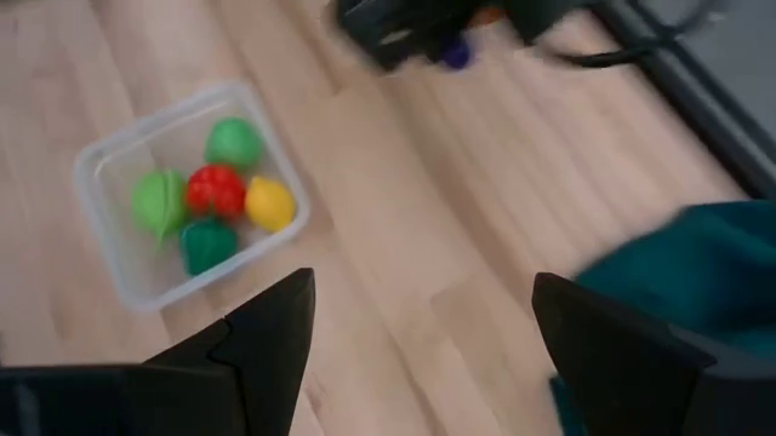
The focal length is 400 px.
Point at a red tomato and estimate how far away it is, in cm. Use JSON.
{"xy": [214, 188], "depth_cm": 35.1}
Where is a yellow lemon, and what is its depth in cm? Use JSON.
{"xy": [270, 207], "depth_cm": 36.3}
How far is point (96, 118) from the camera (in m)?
0.438
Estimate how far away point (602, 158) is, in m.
0.422
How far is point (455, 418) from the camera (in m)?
0.348
